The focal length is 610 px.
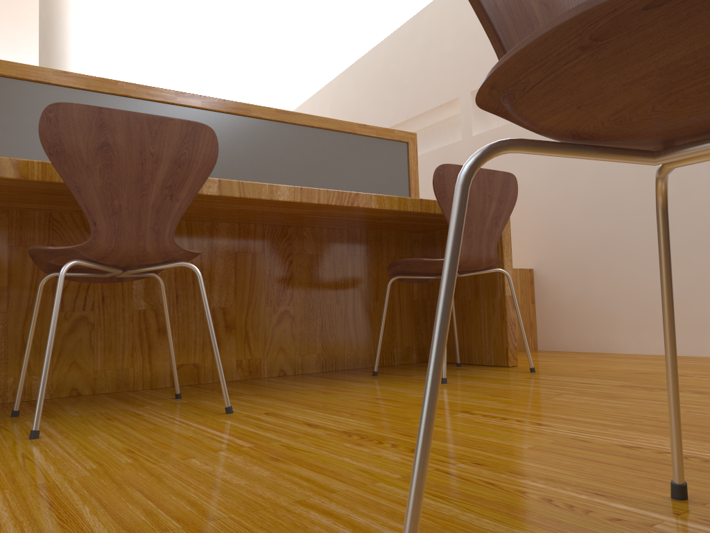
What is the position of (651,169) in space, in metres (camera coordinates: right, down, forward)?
(1.27, -0.42, 2.64)

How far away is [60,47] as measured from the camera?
181 inches

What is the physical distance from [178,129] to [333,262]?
1.10m

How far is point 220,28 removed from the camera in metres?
6.14

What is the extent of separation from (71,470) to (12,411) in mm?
688

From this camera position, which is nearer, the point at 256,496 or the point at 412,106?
the point at 256,496

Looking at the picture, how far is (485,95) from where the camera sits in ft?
1.51

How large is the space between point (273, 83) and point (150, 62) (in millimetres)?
1970

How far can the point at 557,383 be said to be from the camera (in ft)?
5.83

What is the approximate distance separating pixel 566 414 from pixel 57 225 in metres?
1.53

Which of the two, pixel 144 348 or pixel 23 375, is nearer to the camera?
pixel 23 375

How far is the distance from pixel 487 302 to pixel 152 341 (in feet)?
4.06

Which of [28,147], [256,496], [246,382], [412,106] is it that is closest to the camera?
[256,496]

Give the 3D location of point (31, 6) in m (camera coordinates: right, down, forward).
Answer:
(-3.15, -2.53, 5.98)

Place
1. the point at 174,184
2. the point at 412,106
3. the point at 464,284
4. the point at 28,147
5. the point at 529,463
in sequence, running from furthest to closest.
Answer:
1. the point at 412,106
2. the point at 464,284
3. the point at 28,147
4. the point at 174,184
5. the point at 529,463

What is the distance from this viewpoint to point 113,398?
70.1 inches

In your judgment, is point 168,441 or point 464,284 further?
point 464,284

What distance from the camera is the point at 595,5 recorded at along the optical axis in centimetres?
35

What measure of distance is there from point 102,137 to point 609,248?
2265 millimetres

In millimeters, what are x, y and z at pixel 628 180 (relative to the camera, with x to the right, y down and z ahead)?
(1215, -383, 2731)

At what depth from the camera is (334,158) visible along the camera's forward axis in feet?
8.27

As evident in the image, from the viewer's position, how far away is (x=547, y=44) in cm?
39

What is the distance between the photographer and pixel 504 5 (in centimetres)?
55
